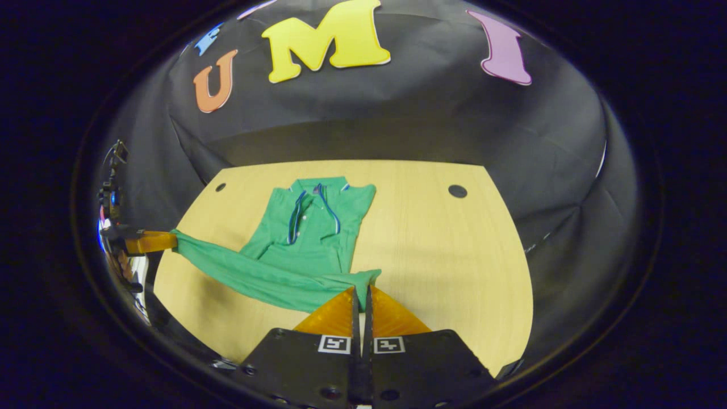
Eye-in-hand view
<question>Point to the table.</question>
<answer><443, 244></answer>
<question>Which sits in front relative to the camera, point <385, 288> or point <471, 219>?</question>
<answer>point <385, 288></answer>
<question>Could you estimate how far point <289, 97> is from the camera?</question>
<answer>The depth is 0.383 metres.</answer>
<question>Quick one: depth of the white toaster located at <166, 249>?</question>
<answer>I don't see any white toaster in this image.</answer>
